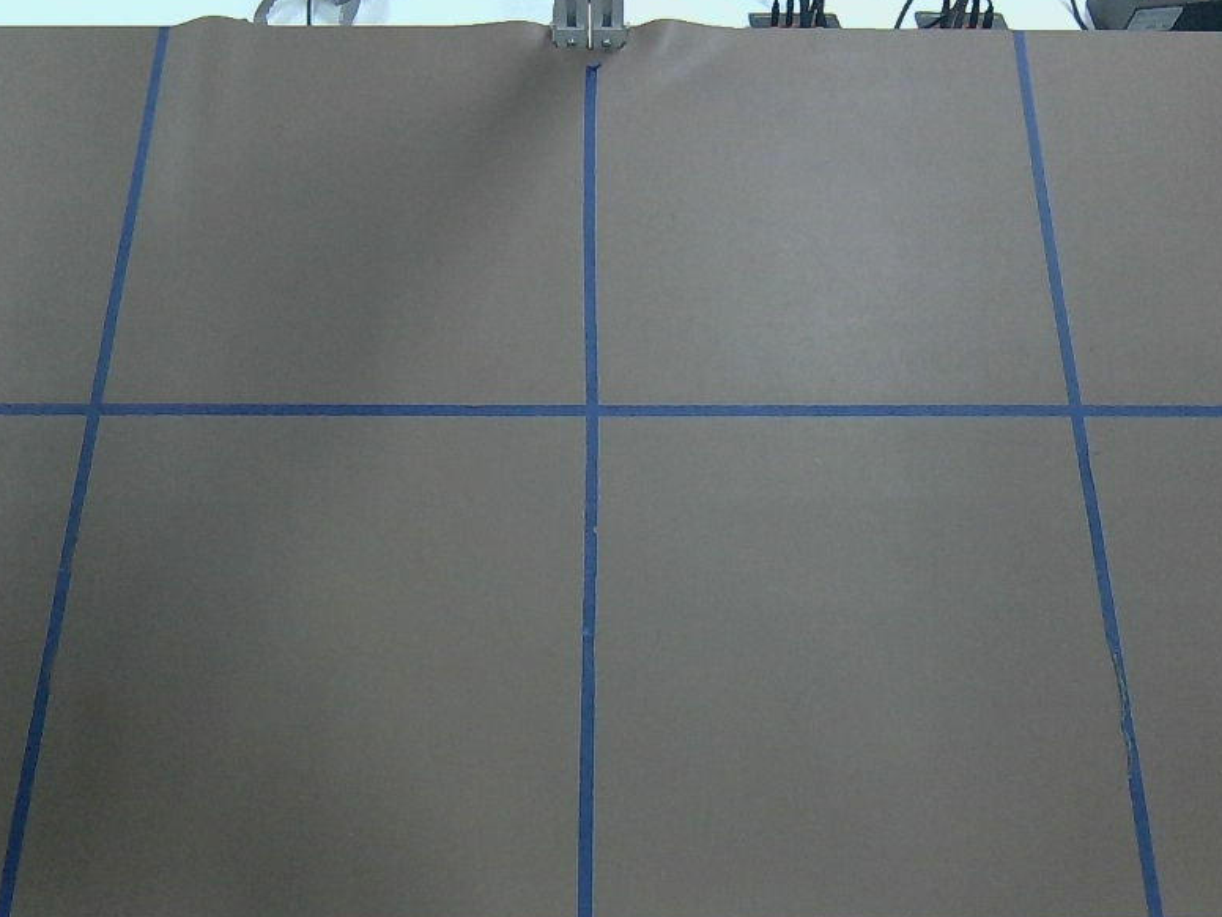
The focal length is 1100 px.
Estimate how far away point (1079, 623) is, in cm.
84.3
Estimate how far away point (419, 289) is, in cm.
93.9
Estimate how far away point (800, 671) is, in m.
0.821
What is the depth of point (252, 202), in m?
0.968
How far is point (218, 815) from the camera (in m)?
0.785
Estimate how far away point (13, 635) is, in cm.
82.6
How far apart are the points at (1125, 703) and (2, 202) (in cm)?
101.9
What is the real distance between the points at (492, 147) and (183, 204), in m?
0.275
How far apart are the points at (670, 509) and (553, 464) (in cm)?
10.1
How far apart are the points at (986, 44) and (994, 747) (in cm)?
66.8
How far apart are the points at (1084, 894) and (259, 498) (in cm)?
67.7
